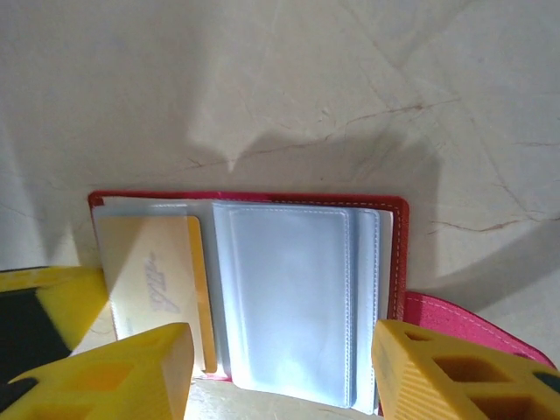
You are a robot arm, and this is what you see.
what sideways move puts the gripper in line with the tan card @ (152, 280) in mm? Roughly is fine.

64 millimeters left, approximately.

i need the depth for the tan card @ (152, 280)
(Unit: mm) Roughly is fine.

Estimated at 172 millimeters.

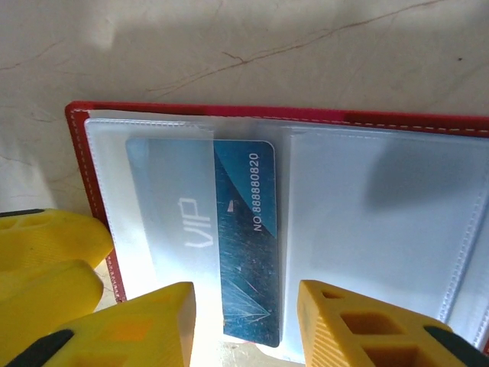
i need the depth for the blue VIP credit card @ (241, 229)
(Unit: mm) Roughly is fine.

Estimated at 103 millimeters.

